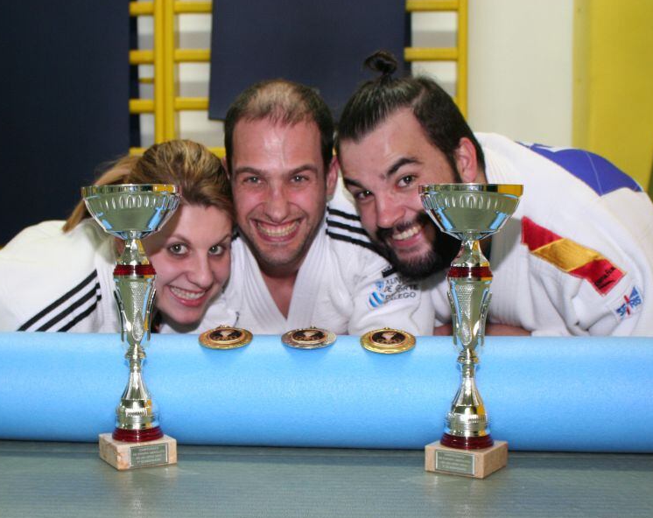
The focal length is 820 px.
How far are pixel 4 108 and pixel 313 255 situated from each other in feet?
6.19

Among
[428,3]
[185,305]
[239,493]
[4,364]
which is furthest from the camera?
[428,3]

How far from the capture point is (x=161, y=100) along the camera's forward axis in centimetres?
342

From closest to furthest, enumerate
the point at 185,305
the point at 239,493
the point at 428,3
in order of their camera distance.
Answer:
the point at 239,493 → the point at 185,305 → the point at 428,3

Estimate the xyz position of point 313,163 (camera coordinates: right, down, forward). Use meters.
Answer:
(-0.03, -0.24, 2.04)

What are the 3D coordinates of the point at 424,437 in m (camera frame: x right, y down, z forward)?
(0.16, 0.30, 1.38)

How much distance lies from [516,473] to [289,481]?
1.17 feet

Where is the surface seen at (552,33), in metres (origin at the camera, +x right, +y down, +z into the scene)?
(0.93, -0.92, 3.36)

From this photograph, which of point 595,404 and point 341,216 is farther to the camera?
point 341,216

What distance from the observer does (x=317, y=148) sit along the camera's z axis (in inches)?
81.7

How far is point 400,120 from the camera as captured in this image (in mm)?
2014

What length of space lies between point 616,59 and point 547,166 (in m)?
1.13

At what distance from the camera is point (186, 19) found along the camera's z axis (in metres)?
3.56

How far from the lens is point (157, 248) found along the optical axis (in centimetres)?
195

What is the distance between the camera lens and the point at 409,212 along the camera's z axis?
1951mm

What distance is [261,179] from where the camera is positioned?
2.03 meters

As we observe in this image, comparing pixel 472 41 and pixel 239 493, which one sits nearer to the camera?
pixel 239 493

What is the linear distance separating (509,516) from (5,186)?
9.62 ft

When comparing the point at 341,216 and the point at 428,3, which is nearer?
the point at 341,216

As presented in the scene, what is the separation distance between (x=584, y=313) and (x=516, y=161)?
18.3 inches

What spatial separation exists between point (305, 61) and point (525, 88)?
914 mm

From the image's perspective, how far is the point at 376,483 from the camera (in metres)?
1.21

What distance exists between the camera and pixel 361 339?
1.44 meters
